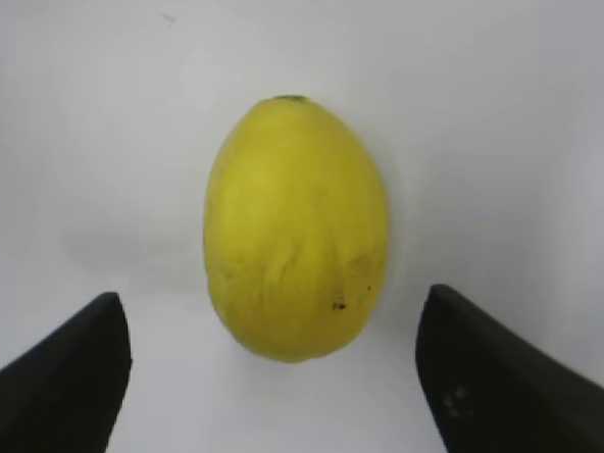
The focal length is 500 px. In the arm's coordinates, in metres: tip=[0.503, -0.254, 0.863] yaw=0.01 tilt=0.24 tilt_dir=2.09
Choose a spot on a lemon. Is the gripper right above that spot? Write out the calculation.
Lemon: pixel (295, 230)
Going straight down, the gripper lands at: (276, 323)
Offset right in the image: about 0.005 m
Offset up in the image: about 0.024 m
Image right, in the arm's axes = (cos(yaw), sin(yaw)) = (cos(0.01), sin(0.01)) = (1.000, 0.010)
Image up, in the arm's axes = (-sin(yaw), cos(yaw)) = (-0.010, 1.000)
Move = offset right * image right + offset up * image up = 0.005 * (1.000, 0.010) + 0.024 * (-0.010, 1.000) = (0.005, 0.024) m
New position = tip + move = (0.503, -0.254) + (0.005, 0.024) = (0.508, -0.230) m
Distance to move = sqrt(0.005^2 + 0.024^2) = 0.025 m
Lined up (within 0.02 m)? 0.025 >= 0.02, so no
